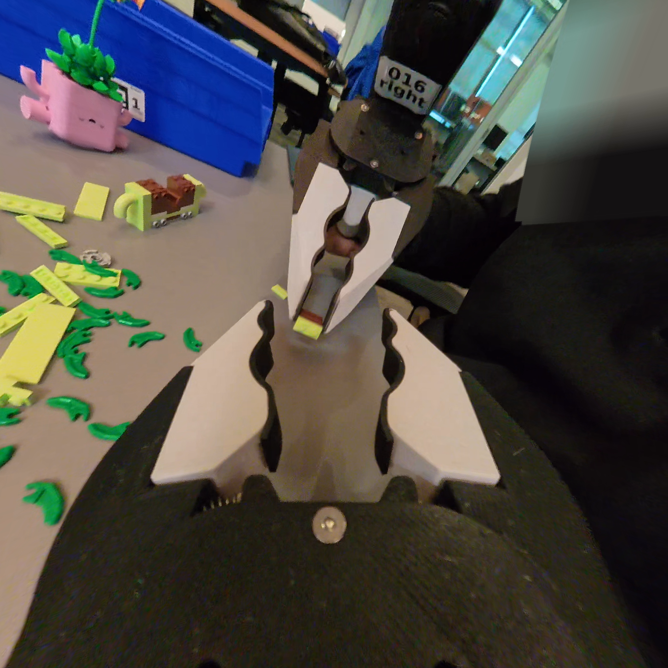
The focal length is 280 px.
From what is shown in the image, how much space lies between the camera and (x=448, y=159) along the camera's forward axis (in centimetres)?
474.3

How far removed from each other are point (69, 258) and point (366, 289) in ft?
0.64

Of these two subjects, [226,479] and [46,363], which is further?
[46,363]

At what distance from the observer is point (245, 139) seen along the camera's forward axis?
33.9 centimetres

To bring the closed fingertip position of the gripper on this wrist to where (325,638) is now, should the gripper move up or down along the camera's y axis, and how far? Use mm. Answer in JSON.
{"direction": "down", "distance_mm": 56}

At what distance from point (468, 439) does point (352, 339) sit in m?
0.20

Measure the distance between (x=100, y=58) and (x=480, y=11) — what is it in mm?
296

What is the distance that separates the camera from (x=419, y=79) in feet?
0.53

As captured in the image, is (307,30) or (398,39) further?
(307,30)

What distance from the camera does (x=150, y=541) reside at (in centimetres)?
5.1

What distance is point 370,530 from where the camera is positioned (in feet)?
0.16

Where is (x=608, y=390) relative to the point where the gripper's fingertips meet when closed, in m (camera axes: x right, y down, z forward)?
(0.165, 0.049, 0.016)

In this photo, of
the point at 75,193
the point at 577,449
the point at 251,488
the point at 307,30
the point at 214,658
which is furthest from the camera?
the point at 307,30

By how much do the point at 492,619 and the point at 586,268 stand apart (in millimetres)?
243

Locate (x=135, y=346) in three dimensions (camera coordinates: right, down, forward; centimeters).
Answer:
(-11.9, 0.7, 16.8)

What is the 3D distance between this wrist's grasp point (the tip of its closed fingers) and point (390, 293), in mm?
673

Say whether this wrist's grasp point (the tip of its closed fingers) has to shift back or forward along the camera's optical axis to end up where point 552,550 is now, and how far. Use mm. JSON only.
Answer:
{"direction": "back", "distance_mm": 102}

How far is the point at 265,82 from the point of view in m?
0.45

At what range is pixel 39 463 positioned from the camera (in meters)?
0.12

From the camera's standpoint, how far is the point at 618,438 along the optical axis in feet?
0.52

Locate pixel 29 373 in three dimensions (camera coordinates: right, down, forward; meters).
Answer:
(-0.145, 0.019, 0.133)

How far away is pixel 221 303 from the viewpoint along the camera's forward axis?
220mm

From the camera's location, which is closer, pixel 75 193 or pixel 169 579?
pixel 169 579

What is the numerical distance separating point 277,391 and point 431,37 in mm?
210

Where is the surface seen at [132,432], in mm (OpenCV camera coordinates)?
(-51, 25, 71)

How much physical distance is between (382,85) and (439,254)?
19.5 centimetres

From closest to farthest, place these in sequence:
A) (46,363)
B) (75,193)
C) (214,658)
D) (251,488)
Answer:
(214,658) < (251,488) < (46,363) < (75,193)
